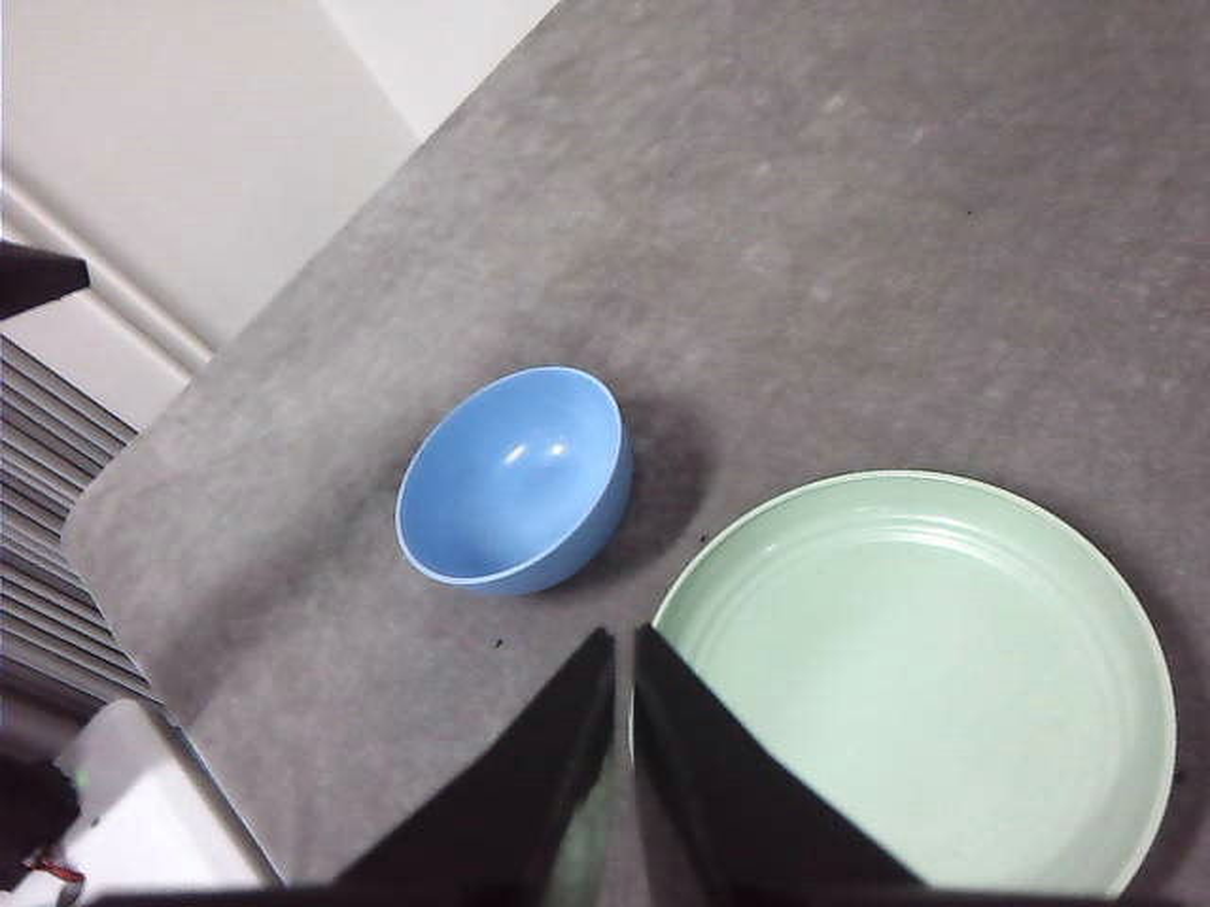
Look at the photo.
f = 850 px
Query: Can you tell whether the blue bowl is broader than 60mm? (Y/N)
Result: Y.
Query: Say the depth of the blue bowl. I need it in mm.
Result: It's 499mm away.
